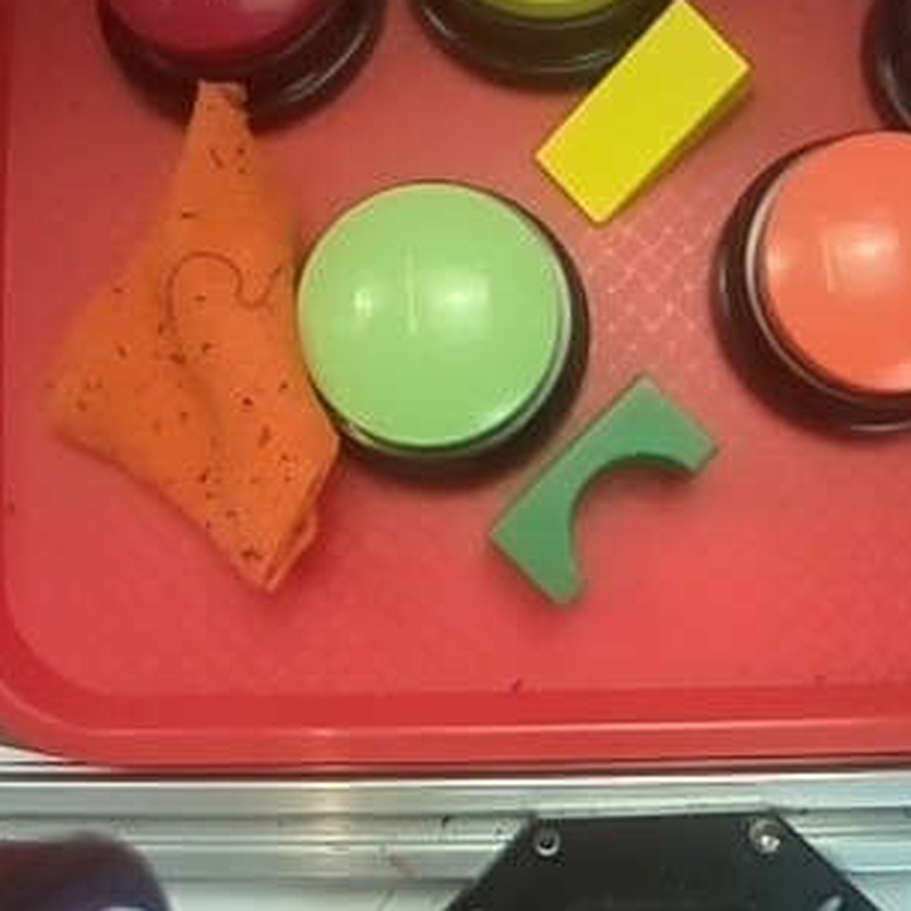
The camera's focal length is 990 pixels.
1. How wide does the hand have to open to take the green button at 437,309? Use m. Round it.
0.07
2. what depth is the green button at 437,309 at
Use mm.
255
